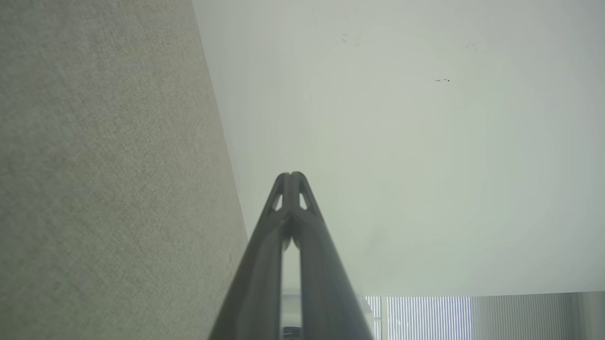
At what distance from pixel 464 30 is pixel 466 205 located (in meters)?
0.49

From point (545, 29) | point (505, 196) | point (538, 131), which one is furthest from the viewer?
point (505, 196)

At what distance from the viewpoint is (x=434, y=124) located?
57.9 cm

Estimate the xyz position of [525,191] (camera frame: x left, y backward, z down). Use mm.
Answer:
(-657, -651, 86)

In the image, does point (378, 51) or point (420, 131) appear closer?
point (378, 51)

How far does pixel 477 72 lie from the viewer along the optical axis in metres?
0.51

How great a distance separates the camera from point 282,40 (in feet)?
1.72

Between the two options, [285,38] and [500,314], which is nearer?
[285,38]

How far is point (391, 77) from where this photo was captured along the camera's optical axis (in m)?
0.54

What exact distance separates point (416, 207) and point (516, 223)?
335 mm

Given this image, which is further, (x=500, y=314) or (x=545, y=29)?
(x=500, y=314)

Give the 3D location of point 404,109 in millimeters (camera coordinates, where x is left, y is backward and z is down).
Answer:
(-254, -569, -131)

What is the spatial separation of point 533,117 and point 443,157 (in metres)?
0.23

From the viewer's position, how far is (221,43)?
534 millimetres

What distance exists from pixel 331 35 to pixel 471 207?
2.110 ft

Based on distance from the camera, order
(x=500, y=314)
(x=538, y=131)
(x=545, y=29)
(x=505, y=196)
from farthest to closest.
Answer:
(x=500, y=314) > (x=505, y=196) > (x=538, y=131) > (x=545, y=29)

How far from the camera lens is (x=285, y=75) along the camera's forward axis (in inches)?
22.02

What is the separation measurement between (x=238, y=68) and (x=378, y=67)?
0.33 m

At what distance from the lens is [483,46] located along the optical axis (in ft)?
1.61

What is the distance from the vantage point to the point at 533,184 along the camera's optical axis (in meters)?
0.64

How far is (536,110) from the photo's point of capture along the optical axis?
0.53 meters

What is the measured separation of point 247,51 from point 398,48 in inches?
13.53

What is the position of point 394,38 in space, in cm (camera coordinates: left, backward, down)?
(-20.4, -50.4, -27.2)
